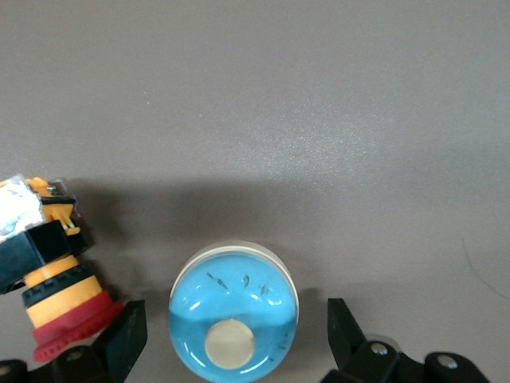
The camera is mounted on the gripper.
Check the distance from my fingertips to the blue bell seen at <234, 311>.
44 mm.
